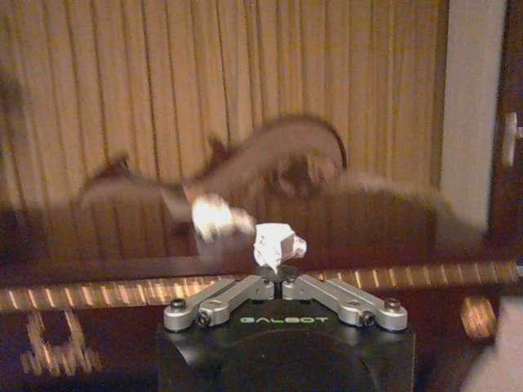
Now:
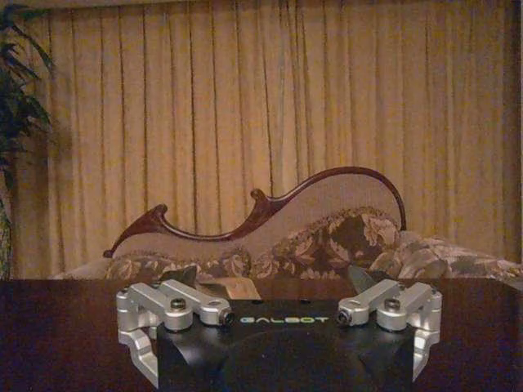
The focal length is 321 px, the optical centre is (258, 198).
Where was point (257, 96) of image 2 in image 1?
[212, 46]
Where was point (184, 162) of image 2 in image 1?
[142, 112]
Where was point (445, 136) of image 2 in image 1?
[386, 87]
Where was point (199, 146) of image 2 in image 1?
[156, 96]
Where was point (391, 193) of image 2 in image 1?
[335, 140]
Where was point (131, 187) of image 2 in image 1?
[90, 138]
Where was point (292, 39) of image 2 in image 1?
out of view
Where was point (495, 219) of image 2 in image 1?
[424, 162]
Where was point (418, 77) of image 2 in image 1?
[364, 29]
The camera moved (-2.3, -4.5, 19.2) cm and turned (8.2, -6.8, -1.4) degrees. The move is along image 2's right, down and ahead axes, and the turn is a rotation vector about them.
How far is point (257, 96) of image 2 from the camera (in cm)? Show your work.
In image 1: (212, 46)
Lens distortion: small
Without the rotation = (212, 46) rotated by (-8.2, 6.8, 1.4) degrees = (255, 100)
Disparity in y = 100 − 96 = 4 px, too small to triangulate
Estimated depth ≈ 229.3 cm
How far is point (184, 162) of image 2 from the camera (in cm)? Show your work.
In image 1: (142, 112)
Lens distortion: small
Without the rotation = (142, 112) rotated by (-8.2, 6.8, 1.4) degrees = (187, 160)
Disparity in x = 187 − 184 = 3 px, too small to triangulate
Estimated depth ≈ 235.4 cm
